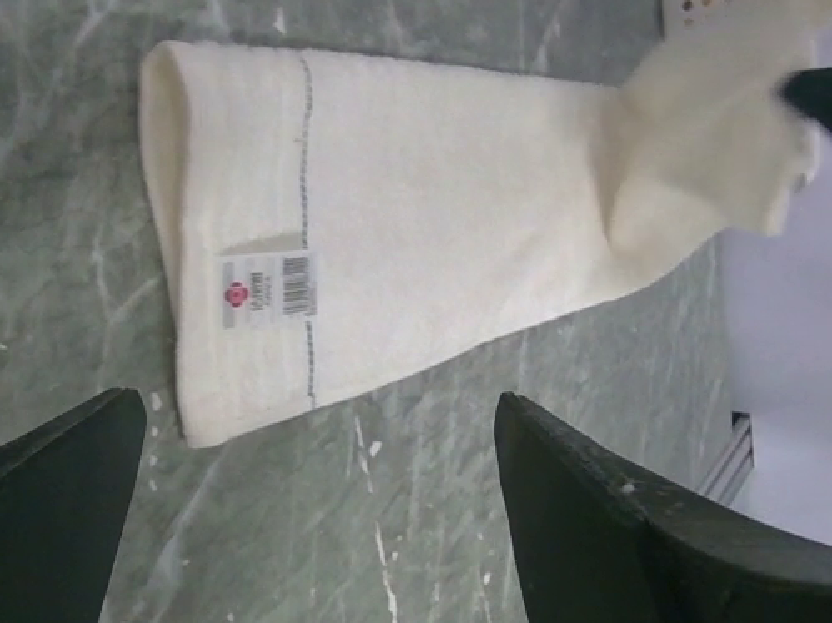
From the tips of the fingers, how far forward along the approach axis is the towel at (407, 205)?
196 millimetres
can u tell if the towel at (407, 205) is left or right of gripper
Right
